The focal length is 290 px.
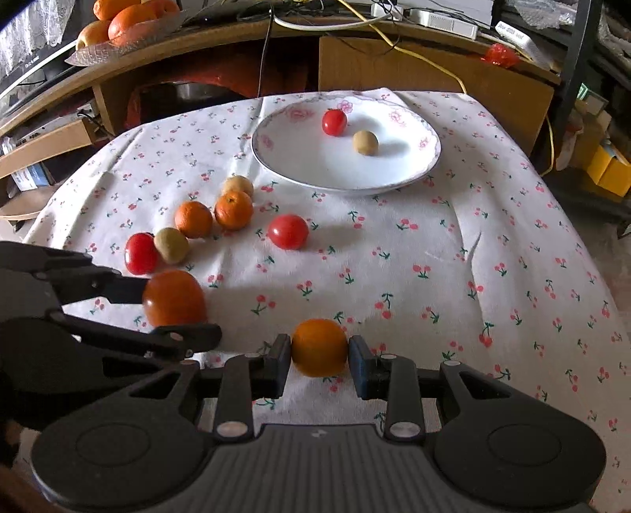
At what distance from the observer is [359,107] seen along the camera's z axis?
0.994ft

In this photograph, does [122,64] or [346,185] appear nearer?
[346,185]

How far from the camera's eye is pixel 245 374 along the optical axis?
0.083 m

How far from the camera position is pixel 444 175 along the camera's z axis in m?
0.260

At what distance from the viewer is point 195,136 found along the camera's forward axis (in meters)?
0.330

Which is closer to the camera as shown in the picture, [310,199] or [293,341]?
[293,341]

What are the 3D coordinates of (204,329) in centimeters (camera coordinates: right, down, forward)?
(-6.7, 3.2, 16.1)

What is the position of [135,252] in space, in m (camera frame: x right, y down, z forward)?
(-0.144, -0.017, 0.198)

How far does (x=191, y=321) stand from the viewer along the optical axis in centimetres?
17.4

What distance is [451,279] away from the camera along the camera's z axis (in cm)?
20.0

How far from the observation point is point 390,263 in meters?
0.211

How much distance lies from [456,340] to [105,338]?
0.197 metres

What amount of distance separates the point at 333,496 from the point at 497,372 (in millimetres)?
168

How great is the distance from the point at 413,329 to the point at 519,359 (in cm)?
8.1

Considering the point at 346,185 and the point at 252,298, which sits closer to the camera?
the point at 252,298

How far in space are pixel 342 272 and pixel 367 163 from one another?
0.123 metres

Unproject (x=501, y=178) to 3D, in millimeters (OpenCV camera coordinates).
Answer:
(201, -105, 265)

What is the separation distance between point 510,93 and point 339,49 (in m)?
0.299

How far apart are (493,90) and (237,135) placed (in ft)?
1.379

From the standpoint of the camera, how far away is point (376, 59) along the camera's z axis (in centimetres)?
35.4

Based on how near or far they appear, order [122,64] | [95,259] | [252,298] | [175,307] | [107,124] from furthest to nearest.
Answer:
1. [107,124]
2. [122,64]
3. [95,259]
4. [252,298]
5. [175,307]

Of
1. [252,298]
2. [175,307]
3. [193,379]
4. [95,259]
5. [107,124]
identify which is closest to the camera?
[193,379]

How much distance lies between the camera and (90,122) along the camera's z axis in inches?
14.00
